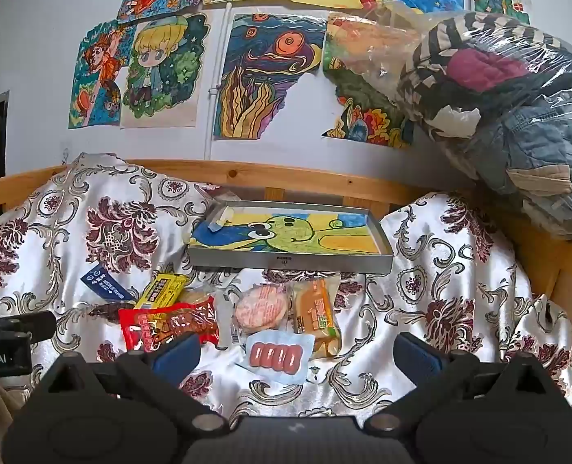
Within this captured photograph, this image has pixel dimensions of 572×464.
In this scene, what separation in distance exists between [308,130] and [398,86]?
27.9 cm

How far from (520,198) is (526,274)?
139 mm

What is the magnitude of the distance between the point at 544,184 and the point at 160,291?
0.604m

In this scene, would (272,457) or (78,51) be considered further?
(78,51)

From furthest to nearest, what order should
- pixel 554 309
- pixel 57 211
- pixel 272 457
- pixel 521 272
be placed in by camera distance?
pixel 57 211 → pixel 521 272 → pixel 554 309 → pixel 272 457

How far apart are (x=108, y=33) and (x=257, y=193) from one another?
0.768 meters

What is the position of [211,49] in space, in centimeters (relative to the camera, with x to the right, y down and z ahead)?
(-20.6, -50.6, 70.5)

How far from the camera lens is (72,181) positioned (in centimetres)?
49.2

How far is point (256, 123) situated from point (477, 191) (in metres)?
0.574

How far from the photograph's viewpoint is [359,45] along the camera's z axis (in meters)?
0.666

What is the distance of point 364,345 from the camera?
1.153 ft

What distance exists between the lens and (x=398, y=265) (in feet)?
1.658

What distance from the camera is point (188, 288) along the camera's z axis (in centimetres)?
45.0

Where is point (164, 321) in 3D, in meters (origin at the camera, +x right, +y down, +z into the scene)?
(-0.157, 0.112, 0.353)

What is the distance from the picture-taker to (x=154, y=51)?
713mm

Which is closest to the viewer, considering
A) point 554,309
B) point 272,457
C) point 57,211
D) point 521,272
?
point 272,457

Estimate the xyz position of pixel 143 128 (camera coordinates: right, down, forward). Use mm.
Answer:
(-411, -309, 774)

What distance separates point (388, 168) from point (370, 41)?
0.355 meters

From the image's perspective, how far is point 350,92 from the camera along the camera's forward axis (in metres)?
0.708

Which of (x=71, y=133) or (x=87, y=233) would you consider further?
(x=71, y=133)

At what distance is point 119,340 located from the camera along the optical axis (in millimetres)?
326

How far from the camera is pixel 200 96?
2.433 ft

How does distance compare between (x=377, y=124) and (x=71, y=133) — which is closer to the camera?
(x=377, y=124)
